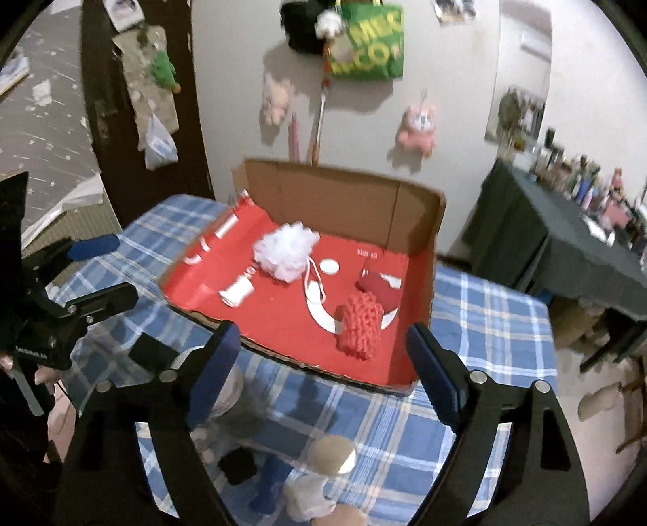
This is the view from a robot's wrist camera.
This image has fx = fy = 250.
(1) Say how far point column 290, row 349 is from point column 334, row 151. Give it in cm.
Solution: 121.2 cm
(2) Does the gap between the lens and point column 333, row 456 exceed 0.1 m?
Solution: yes
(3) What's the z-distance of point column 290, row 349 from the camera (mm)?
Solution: 303 mm
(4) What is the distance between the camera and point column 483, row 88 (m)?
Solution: 0.758 m
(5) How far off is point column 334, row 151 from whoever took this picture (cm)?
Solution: 128.6 cm
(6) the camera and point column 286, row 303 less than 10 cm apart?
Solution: no
